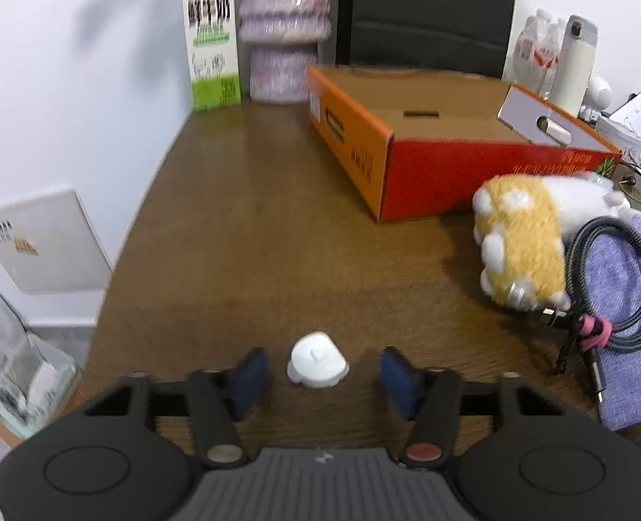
What's the range from the camera to the white thermos, in mm? Answer: Looks like 375 millimetres.
